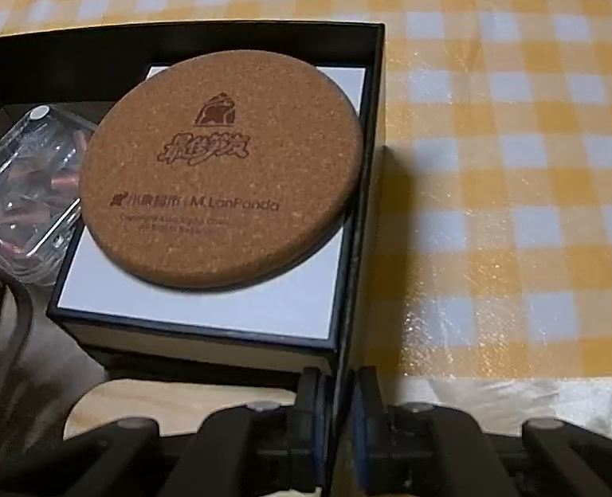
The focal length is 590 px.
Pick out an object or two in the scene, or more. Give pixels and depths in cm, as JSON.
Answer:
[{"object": "coaster", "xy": [218, 178], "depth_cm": 18.6}, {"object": "black box", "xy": [170, 36], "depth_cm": 22.4}]

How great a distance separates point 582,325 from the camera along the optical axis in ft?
0.671

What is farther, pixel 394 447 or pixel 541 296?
pixel 541 296

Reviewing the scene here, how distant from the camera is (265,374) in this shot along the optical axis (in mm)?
183

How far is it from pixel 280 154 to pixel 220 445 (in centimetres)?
12.6

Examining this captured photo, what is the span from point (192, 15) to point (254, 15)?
3.7cm

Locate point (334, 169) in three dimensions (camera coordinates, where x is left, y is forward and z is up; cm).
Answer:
(-0.9, 18.3, 2.5)

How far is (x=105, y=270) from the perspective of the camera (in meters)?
0.184

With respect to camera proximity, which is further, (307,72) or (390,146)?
(390,146)

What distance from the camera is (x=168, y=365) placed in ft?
0.637

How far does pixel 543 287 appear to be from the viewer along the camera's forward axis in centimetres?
21.5

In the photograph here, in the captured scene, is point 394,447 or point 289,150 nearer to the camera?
point 394,447

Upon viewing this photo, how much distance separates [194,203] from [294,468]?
0.112m

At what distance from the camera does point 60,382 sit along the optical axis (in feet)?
0.644

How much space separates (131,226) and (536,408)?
149 mm

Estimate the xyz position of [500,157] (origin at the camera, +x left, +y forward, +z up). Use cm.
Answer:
(-8.4, 24.5, 3.9)

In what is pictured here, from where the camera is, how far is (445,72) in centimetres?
27.0

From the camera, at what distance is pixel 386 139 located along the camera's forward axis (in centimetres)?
25.7
